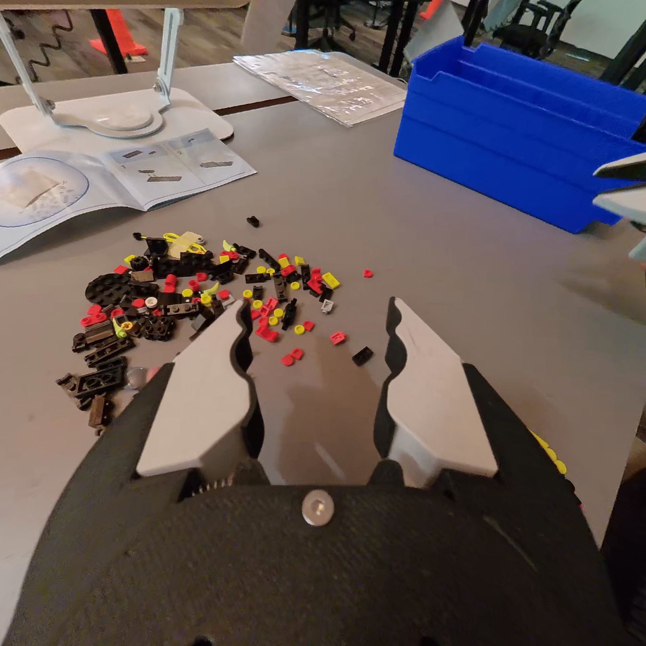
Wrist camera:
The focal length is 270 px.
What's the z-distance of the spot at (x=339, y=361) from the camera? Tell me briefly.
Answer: 8.3 in.
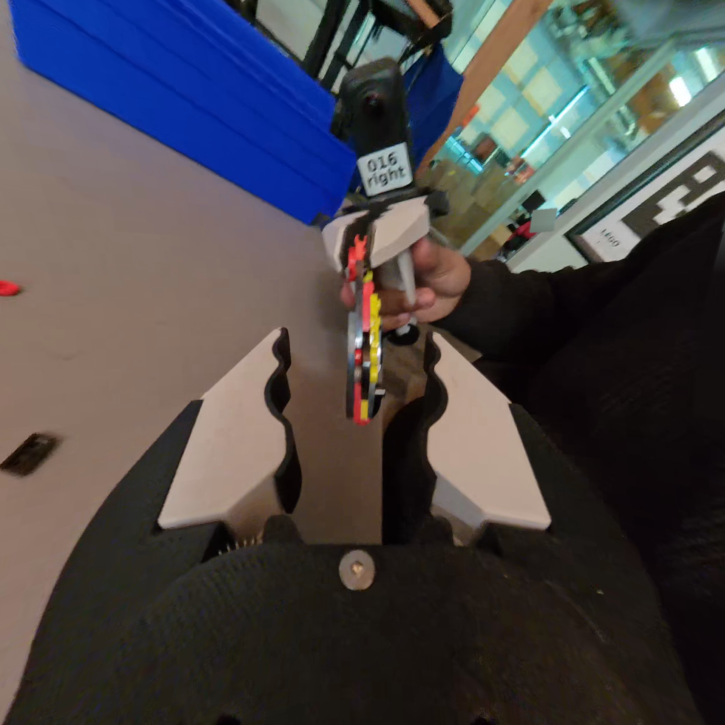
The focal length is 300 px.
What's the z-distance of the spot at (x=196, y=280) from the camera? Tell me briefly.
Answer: 9.0 in.
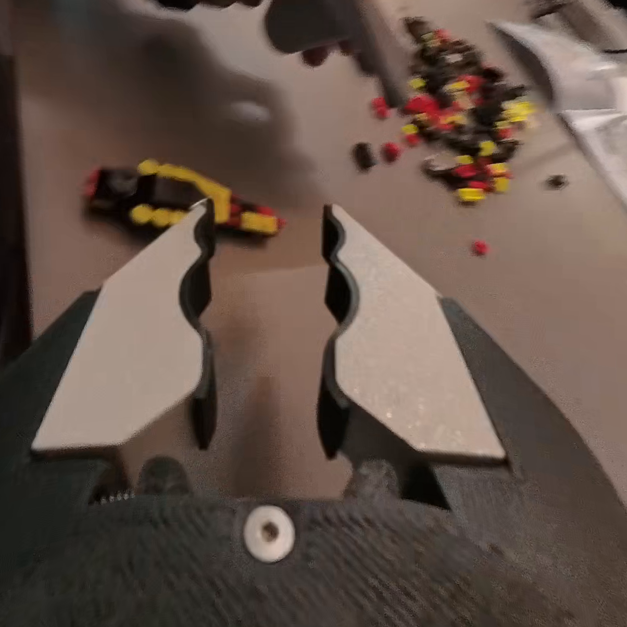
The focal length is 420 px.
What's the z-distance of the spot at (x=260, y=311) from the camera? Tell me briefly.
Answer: 7.3 in.
